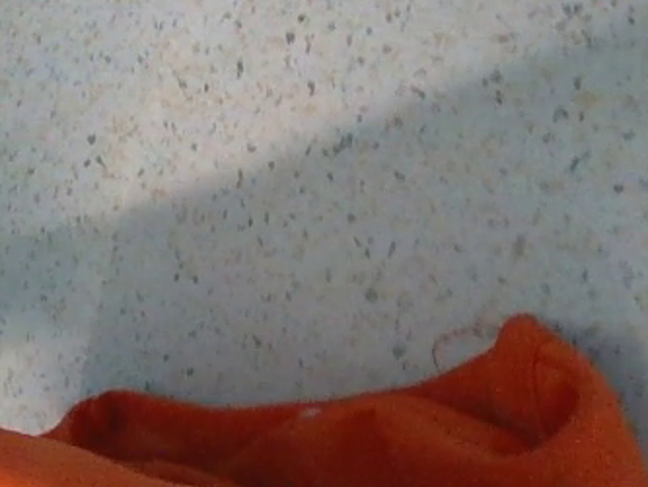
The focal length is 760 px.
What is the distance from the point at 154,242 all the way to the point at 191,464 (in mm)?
77

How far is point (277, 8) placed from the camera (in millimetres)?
236

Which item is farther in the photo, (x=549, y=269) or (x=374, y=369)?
(x=374, y=369)

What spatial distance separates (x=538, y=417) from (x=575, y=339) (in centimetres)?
2.1

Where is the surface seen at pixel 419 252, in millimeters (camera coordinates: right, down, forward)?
(25, 3, 208)

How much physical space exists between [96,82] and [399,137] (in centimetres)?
12.8

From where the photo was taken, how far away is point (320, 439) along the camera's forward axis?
0.20 m

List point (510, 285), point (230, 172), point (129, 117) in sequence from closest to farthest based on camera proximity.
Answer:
point (510, 285) → point (230, 172) → point (129, 117)

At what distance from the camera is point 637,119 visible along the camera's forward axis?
18.1cm

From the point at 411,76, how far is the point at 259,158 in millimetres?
54

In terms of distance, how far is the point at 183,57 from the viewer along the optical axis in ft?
0.84

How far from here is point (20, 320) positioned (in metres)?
0.30

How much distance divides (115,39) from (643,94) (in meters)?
0.18

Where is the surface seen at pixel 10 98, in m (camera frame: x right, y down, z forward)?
(-0.129, -0.060, 0.307)

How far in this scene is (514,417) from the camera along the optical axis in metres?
0.19

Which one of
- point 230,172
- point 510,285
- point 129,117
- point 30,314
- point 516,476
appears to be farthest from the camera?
point 30,314

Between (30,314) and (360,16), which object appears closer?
(360,16)

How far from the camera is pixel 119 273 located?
27.1cm

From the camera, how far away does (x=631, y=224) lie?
18.1 centimetres

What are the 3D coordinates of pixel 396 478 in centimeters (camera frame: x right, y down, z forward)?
(1.8, 5.9, 19.1)

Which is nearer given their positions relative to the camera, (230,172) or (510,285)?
(510,285)

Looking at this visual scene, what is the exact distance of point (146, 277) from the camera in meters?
0.26

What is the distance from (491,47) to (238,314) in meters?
0.11
